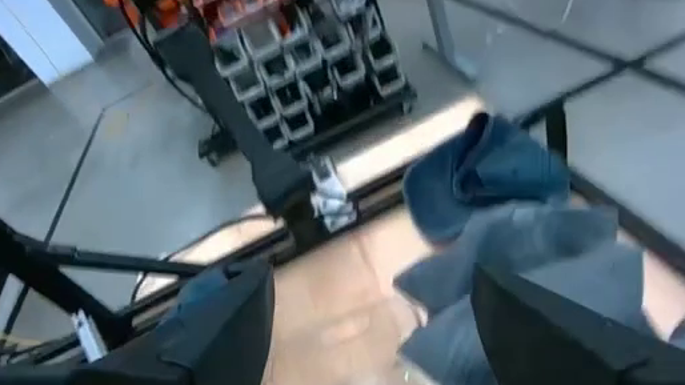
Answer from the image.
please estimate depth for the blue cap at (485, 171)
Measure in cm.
Approximately 63.1 centimeters

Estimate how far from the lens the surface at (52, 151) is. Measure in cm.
Approximately 398.6 centimeters

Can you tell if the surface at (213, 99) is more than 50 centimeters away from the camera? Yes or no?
Yes

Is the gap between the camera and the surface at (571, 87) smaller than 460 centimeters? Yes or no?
Yes

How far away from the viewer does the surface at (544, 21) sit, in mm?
Approximately 2586 millimeters

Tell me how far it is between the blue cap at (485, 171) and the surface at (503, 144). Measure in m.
Approximately 0.057 meters

